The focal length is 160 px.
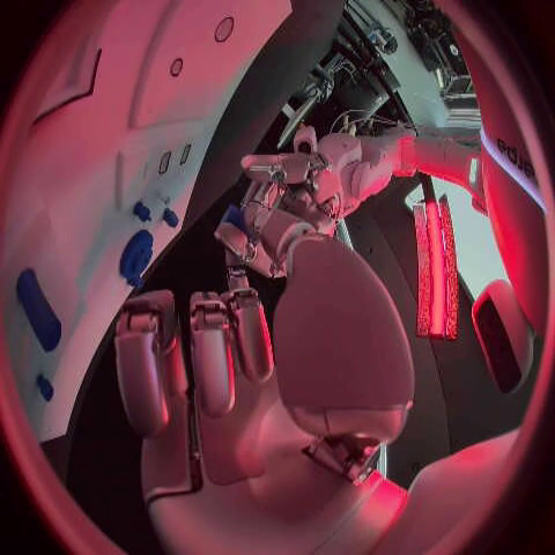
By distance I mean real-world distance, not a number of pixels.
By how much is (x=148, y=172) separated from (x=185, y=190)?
129mm

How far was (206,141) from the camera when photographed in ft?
0.608

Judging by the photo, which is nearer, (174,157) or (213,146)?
(174,157)

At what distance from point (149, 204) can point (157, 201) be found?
1.8cm

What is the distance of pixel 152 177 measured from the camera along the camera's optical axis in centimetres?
11.6

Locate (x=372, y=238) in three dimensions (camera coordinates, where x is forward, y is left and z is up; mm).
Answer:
(1775, -1296, 405)

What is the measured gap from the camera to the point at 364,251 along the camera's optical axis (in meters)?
1.822

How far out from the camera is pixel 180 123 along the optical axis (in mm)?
107

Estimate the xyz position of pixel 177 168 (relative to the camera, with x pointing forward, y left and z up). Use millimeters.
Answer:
(155, 122, 110)

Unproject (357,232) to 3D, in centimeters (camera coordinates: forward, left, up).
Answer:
(206.0, -123.3, 52.3)

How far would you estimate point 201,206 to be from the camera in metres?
0.379

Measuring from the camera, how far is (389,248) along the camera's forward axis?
4.970ft

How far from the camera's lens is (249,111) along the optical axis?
243 mm

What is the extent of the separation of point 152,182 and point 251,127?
319mm

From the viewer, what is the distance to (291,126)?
3.787 ft

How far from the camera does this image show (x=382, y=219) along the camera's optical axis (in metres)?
1.734

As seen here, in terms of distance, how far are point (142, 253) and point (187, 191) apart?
0.423 feet

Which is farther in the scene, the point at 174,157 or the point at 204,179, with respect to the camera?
the point at 204,179

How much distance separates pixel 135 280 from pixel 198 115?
19.7cm

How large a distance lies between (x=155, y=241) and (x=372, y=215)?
242.6cm

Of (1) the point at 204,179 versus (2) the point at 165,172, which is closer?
(2) the point at 165,172
